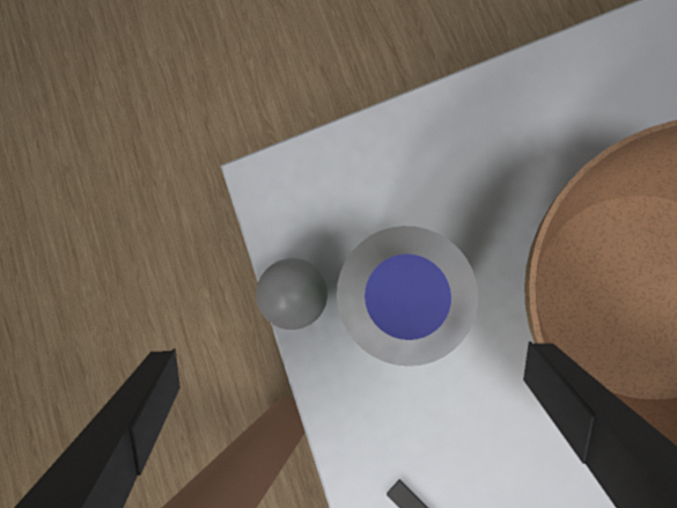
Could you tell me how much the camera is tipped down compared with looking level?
82 degrees.
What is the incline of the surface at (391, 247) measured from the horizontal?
56 degrees.
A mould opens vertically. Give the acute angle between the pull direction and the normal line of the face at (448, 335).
56 degrees.
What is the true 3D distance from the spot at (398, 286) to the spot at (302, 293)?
4 inches.
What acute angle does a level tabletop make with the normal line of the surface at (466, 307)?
34 degrees.
